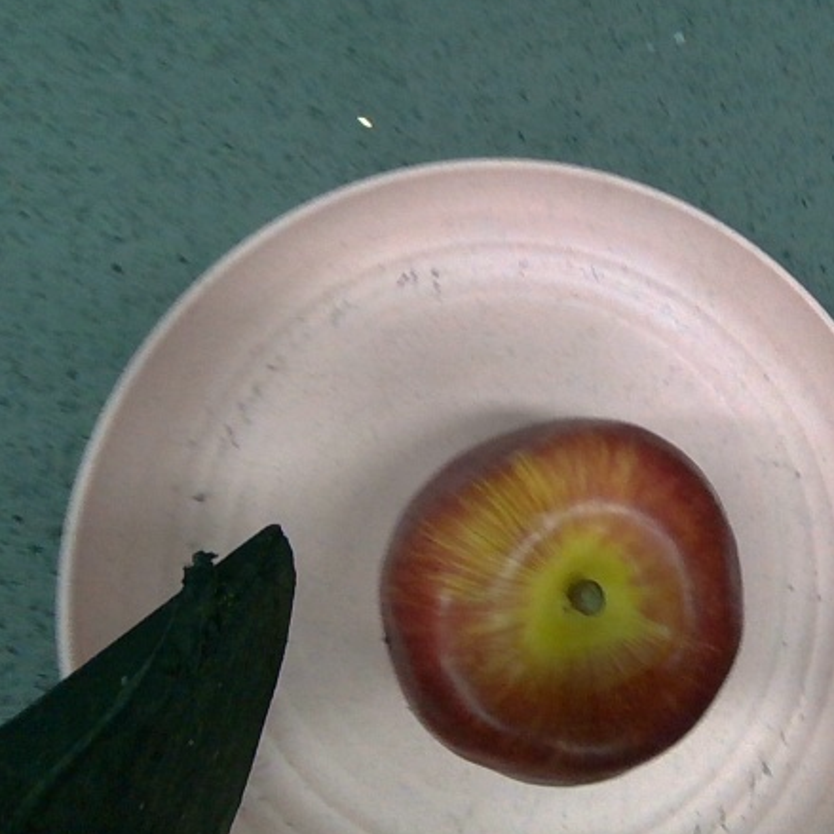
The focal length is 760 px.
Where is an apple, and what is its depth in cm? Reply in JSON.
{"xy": [563, 589], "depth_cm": 14.5}
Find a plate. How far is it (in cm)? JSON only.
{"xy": [437, 308], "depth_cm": 22.8}
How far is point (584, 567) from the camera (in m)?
0.146
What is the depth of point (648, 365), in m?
0.239
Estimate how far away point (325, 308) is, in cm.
21.7
